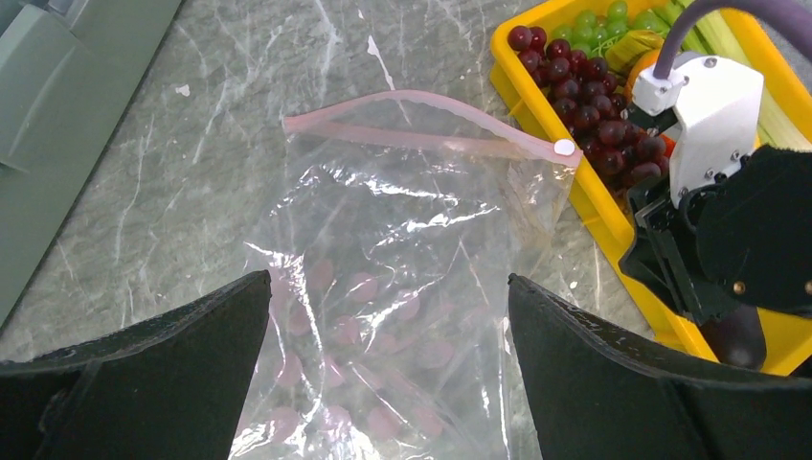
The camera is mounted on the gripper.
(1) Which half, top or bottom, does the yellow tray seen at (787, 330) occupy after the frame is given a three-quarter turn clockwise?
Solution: Top.
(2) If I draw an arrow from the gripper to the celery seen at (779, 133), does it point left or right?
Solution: Right.
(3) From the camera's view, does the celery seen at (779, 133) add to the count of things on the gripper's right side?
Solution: Yes.
